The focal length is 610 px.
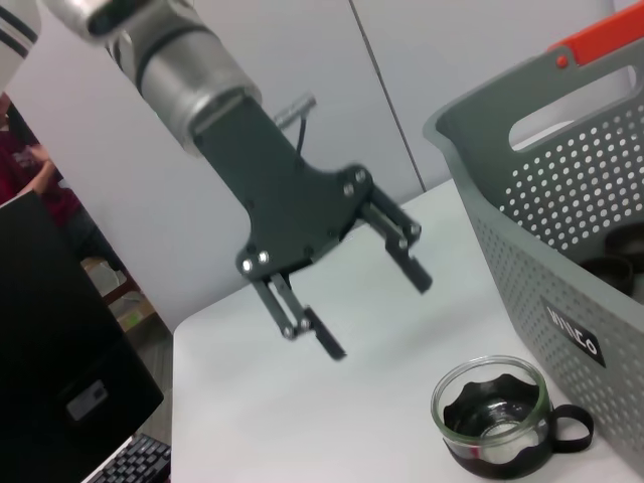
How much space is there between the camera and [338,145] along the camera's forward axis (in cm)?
76.0

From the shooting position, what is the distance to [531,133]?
82.1cm

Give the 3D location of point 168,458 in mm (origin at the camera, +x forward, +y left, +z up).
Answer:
(847, 220, -294)

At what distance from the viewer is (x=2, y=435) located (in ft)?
2.21

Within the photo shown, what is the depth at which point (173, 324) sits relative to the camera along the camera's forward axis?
81.2cm

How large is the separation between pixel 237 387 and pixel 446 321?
0.21 metres

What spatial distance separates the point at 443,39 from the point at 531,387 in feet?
1.56

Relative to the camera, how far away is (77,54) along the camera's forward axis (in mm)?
660

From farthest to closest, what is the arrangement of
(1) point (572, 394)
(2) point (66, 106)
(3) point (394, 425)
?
1. (2) point (66, 106)
2. (3) point (394, 425)
3. (1) point (572, 394)

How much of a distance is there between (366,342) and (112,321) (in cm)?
36.2

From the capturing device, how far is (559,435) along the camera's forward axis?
15.49 inches

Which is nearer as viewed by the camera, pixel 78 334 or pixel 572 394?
pixel 572 394

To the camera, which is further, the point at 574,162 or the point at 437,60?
the point at 437,60

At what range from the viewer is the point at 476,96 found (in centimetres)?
45.5

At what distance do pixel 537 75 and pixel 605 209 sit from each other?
0.451ft

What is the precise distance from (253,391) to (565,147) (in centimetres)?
35.2

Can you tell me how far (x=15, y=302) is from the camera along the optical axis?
2.189 ft

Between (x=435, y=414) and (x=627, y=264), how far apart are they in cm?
20.7

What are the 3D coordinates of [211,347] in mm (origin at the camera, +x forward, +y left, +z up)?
(690, 131, -116)

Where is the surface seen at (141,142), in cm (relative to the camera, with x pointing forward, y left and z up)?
(70.9, 21.6, 11.9)

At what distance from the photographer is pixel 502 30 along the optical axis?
74.8 centimetres

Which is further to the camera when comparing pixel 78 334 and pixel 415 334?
pixel 78 334

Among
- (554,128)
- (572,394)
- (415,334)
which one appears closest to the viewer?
(572,394)
